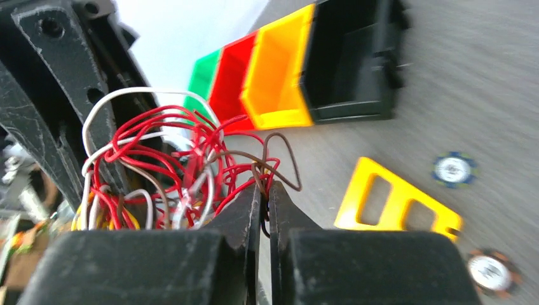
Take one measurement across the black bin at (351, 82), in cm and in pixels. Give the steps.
Actual span ~ 12.4 cm
Edges: (304, 61), (398, 61)
Apparent span = 398 - 304 = 94 px
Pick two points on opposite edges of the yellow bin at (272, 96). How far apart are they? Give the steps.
Actual span ~ 18.5 cm
Edges: (276, 128), (278, 20)
Apparent span = sqrt((278 - 276)**2 + (128 - 20)**2) = 108 px
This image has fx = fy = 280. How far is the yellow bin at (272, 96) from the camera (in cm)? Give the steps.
Depth = focal length * actual span / apparent span = 280 * 18.5 / 108 = 48.0 cm
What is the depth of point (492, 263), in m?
0.246
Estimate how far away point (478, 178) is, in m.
0.274
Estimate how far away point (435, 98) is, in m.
0.325
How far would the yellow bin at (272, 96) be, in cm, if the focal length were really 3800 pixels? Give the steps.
Depth = focal length * actual span / apparent span = 3800 * 18.5 / 108 = 650.9 cm
